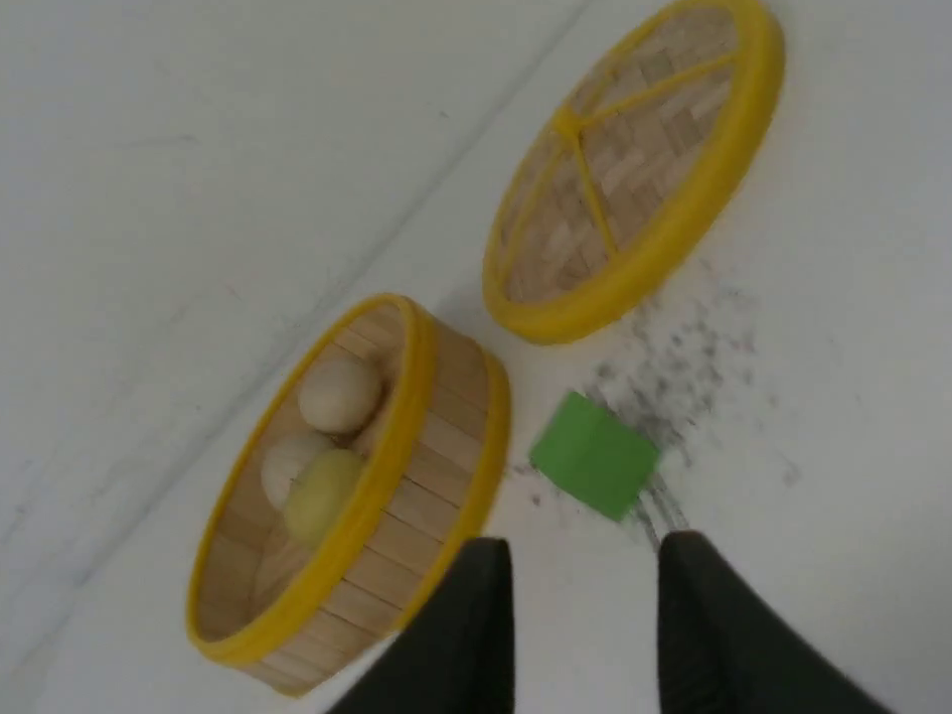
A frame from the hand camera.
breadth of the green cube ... 4.7 centimetres.
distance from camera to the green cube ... 36.7 centimetres.
